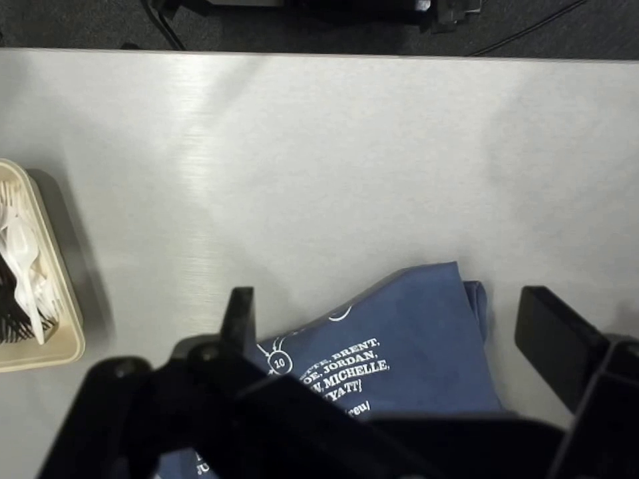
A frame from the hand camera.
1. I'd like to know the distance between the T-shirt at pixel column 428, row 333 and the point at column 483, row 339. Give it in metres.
0.056
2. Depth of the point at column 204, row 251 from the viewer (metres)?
0.513
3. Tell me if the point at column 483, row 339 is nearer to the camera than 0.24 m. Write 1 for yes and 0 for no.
0
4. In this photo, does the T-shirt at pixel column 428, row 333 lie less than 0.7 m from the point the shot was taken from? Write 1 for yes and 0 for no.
1
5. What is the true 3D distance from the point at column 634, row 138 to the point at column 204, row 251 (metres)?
0.420
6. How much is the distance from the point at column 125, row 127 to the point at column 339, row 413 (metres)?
0.463
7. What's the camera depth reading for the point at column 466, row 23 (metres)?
1.133
